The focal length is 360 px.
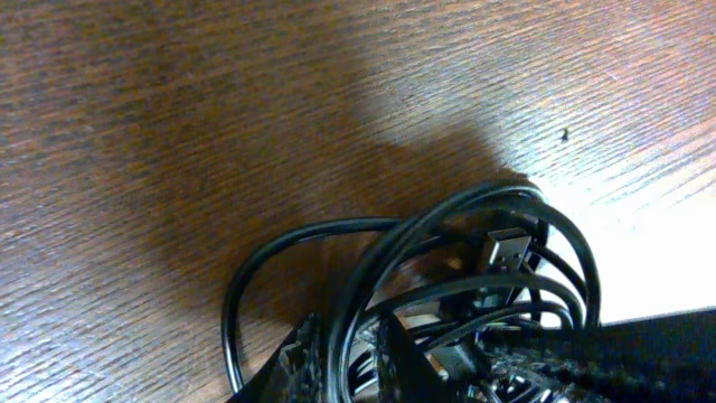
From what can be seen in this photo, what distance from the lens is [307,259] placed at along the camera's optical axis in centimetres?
9.2

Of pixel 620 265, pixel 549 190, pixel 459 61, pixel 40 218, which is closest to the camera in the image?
pixel 40 218

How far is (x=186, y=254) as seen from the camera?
7.8 centimetres

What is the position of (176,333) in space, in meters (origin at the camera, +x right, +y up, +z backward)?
(-0.042, -0.030, -0.082)

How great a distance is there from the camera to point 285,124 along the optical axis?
0.080m

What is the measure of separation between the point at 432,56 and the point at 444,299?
0.068 m

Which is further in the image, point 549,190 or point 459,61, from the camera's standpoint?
point 549,190

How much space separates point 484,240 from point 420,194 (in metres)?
0.026

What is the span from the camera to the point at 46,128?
62 mm

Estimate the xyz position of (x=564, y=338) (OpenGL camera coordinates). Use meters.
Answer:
(0.057, -0.038, -0.099)

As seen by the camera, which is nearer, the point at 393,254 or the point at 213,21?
the point at 213,21

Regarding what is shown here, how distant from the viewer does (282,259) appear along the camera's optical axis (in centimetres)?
8.9

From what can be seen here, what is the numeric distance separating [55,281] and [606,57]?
162mm

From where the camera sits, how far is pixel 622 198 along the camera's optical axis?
0.147 meters

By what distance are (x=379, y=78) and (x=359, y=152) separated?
0.060 ft

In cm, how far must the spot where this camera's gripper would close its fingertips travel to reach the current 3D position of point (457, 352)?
3.7

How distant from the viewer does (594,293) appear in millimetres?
130

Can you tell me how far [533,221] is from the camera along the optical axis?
0.118m

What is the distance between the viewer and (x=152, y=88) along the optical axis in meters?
0.068

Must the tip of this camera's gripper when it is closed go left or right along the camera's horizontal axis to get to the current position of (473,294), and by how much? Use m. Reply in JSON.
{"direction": "right", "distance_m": 0.035}

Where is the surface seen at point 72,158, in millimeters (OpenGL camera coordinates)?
(-52, 8, -65)

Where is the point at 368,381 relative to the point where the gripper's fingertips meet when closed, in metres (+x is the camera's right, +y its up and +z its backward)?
(0.004, -0.019, -0.011)

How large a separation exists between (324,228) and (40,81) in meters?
0.061

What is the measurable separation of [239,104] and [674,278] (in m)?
0.230

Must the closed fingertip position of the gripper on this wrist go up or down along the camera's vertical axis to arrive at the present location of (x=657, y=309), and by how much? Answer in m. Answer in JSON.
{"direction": "down", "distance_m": 0.023}

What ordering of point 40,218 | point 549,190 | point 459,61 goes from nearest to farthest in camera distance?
1. point 40,218
2. point 459,61
3. point 549,190
